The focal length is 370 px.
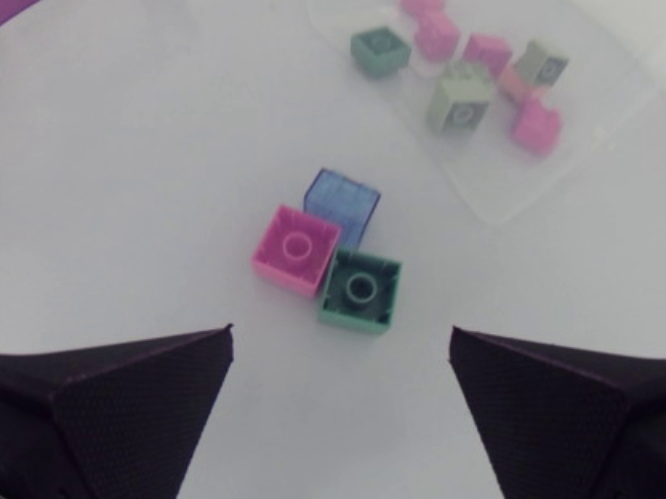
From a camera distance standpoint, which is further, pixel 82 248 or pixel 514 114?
pixel 514 114

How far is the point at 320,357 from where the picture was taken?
6.58 inches

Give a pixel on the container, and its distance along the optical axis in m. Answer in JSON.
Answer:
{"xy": [501, 170], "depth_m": 0.221}

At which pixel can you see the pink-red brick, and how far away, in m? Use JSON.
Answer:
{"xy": [293, 248], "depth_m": 0.170}

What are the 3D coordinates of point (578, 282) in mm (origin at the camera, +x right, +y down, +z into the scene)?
(157, 22, 195)

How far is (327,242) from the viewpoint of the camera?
17.0cm

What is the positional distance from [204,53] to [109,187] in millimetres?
132

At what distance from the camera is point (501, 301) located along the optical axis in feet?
0.608

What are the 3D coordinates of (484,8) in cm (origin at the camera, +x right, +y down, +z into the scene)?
(16.8, -27.1, 31.8)

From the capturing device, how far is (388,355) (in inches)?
6.70

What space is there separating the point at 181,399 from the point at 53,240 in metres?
0.173

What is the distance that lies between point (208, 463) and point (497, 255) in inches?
7.44

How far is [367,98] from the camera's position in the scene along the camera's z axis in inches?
9.21

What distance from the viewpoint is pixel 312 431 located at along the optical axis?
15.3 centimetres

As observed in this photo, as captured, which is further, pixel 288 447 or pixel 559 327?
pixel 559 327

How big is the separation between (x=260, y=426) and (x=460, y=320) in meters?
0.113

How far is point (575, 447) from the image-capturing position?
4.5cm

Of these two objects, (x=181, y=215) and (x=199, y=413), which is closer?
(x=199, y=413)

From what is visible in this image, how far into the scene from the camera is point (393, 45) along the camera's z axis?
0.763ft
